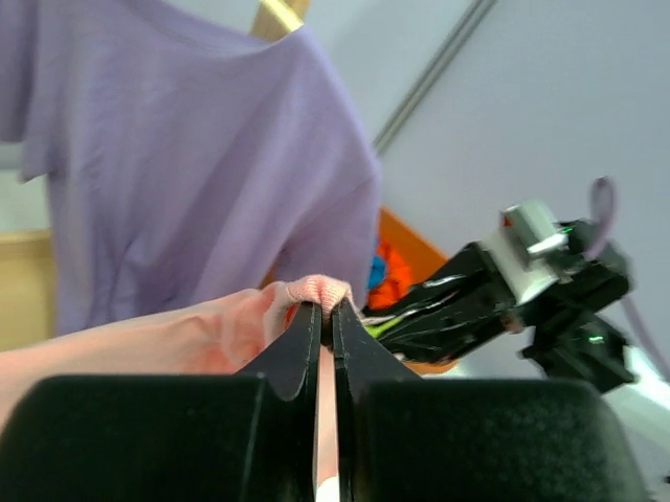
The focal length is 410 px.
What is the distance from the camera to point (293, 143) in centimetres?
35.2

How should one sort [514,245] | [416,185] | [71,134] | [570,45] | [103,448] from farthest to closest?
[416,185] > [570,45] > [71,134] > [514,245] > [103,448]

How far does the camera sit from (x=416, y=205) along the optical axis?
3.391 feet

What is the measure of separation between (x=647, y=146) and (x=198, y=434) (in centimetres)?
83.6

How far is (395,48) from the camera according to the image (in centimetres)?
84.6

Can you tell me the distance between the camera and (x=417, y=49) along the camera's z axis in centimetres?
87.7

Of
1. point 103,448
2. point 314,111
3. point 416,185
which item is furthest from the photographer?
point 416,185

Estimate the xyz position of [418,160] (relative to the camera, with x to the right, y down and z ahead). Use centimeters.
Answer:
(20.3, -23.4, 101.2)

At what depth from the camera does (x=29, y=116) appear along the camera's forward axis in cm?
44.8

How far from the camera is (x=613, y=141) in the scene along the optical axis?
694 millimetres

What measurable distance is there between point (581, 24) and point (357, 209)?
0.638 metres

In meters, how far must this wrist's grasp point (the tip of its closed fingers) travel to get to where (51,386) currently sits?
0.117

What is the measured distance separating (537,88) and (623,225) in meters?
0.302

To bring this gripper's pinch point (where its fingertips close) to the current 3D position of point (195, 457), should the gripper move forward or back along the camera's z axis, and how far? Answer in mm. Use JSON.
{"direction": "back", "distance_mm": 113}

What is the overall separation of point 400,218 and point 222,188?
71.6 centimetres

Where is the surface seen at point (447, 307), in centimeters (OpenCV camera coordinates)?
(8.7, 4.2, 32.1)

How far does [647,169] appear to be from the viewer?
0.664 meters

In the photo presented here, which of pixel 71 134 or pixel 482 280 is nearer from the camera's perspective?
pixel 482 280

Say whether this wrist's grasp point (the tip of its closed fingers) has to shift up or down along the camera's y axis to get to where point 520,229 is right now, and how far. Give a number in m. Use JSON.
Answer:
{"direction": "up", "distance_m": 0.037}

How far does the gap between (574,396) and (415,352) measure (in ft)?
1.051

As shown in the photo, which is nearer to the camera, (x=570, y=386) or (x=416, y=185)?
(x=570, y=386)

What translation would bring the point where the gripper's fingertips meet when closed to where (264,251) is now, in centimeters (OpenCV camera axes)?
(-7.2, -2.3, 27.1)

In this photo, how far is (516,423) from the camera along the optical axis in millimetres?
32

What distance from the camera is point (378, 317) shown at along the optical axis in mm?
334

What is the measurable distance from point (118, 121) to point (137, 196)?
8.8 centimetres

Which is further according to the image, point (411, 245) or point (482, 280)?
point (411, 245)

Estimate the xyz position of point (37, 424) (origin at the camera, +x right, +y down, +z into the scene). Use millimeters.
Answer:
(-23, 13, 31)
